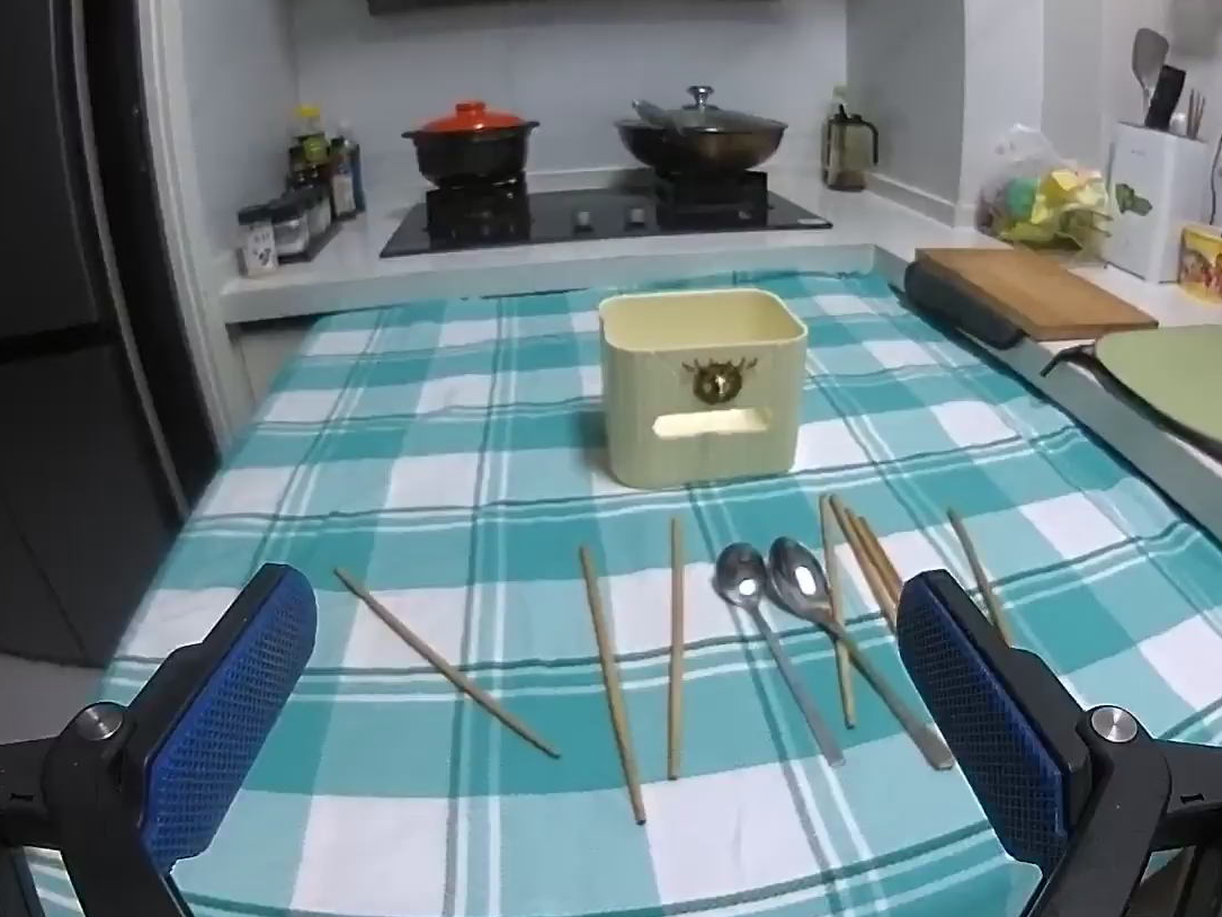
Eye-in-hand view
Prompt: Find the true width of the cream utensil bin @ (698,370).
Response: 15.8 cm

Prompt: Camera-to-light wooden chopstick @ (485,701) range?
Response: 36.8 cm

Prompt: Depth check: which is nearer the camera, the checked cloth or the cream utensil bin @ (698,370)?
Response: the checked cloth

